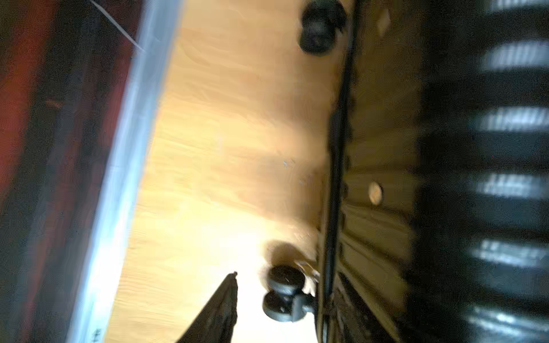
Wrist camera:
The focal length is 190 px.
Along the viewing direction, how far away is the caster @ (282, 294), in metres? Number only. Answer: 0.237
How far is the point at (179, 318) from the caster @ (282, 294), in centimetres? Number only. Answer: 15.1
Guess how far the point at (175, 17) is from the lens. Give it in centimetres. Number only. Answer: 28.7
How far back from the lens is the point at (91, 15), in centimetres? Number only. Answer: 22.8
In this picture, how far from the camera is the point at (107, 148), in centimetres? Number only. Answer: 27.7
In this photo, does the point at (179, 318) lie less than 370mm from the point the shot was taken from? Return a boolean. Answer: True
